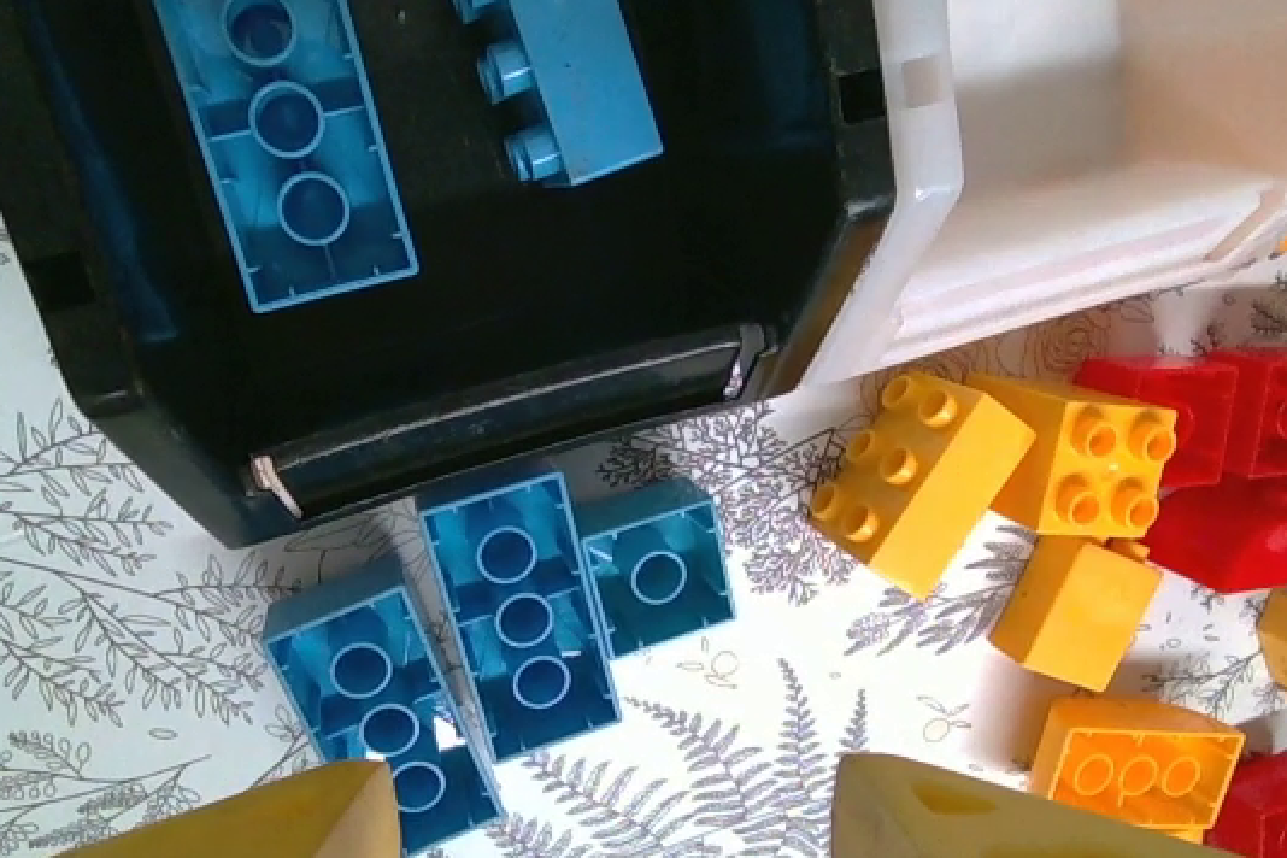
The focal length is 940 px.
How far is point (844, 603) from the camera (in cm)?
25.4
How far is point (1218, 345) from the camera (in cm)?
26.3
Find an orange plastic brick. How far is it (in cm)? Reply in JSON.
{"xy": [1090, 471], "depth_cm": 21.5}
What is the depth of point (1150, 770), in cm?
27.0
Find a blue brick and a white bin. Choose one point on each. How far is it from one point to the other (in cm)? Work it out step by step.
Blue brick: pixel (249, 1), depth ≈ 16.3 cm
White bin: pixel (1150, 78), depth ≈ 22.4 cm
Difference in the image plane ≈ 19.5 cm
Depth difference = 22.4 - 16.3 = 6.1 cm
Total distance = √(difference in the image plane² + depth difference²) = √(19.5² + 6.1²) = 20.4 cm
